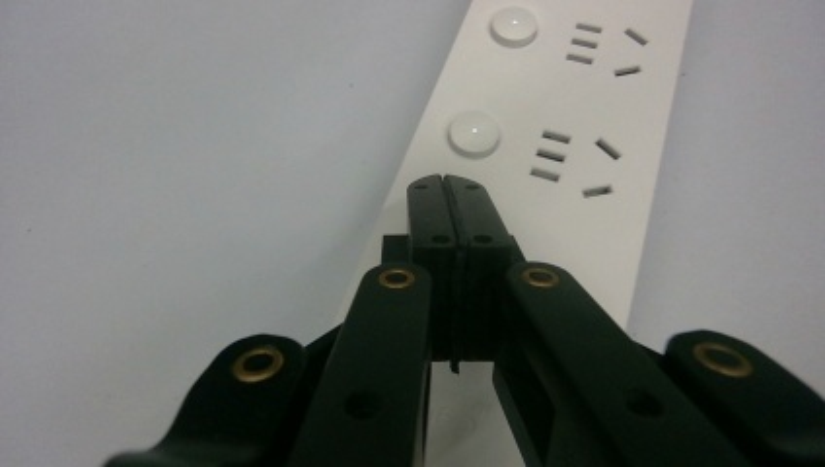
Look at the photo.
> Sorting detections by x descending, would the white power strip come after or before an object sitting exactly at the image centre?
before
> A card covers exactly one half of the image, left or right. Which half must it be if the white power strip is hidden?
right
